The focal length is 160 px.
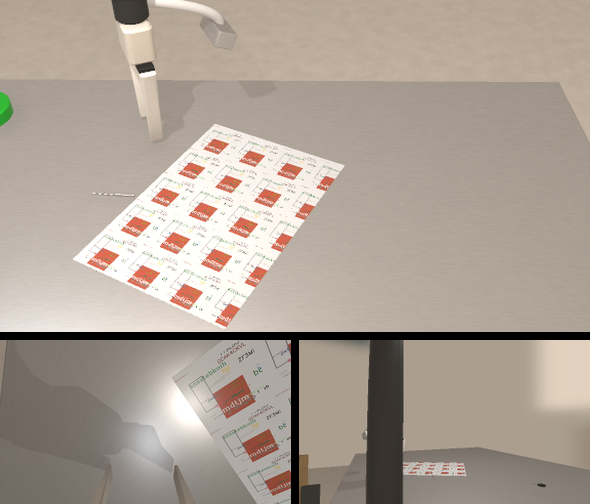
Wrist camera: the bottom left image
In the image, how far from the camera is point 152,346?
0.368ft

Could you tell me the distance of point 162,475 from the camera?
163 mm

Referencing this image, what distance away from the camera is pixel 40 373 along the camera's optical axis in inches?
4.75

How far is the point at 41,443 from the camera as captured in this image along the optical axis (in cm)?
14.8

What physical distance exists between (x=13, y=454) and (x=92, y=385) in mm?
110

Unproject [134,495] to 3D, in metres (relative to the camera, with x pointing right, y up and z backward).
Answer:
(-0.013, -0.083, -0.175)

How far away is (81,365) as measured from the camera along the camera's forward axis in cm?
11.8

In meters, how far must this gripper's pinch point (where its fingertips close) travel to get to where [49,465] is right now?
0.095

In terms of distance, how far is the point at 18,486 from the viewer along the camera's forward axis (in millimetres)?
171

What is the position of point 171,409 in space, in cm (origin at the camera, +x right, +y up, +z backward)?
(2.2, 1.1, -13.2)

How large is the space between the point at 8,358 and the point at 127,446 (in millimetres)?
115

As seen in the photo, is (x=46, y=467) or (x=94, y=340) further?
(x=46, y=467)

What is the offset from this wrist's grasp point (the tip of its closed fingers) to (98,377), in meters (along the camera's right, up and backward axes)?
(-0.034, 0.083, 0.031)

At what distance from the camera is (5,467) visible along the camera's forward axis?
6.30 inches

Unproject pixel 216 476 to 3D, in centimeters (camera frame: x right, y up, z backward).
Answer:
(7.4, -5.7, -16.3)

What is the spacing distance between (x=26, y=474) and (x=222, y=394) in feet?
0.677

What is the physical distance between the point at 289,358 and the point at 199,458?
0.105m

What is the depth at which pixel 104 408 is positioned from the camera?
0.434 ft

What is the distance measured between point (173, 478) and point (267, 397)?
11.3cm

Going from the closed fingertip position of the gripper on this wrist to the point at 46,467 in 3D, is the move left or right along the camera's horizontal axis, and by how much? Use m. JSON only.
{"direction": "left", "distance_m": 0.099}

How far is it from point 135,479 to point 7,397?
0.448 feet

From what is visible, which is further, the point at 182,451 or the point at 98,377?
the point at 182,451

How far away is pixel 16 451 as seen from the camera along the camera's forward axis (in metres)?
0.152

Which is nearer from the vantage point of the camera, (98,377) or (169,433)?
(98,377)
